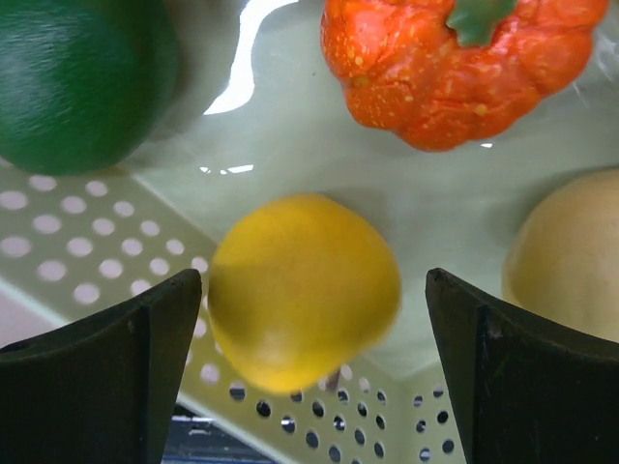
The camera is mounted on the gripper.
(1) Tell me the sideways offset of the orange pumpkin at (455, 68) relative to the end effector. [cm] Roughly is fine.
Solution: right: 4 centimetres
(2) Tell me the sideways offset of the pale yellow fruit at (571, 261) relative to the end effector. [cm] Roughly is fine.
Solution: right: 8 centimetres
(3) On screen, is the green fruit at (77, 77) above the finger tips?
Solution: yes
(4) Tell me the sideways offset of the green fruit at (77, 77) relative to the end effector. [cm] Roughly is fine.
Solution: left: 7 centimetres
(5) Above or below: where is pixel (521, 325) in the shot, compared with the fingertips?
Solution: below
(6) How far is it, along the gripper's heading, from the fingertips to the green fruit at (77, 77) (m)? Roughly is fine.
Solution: roughly 0.03 metres
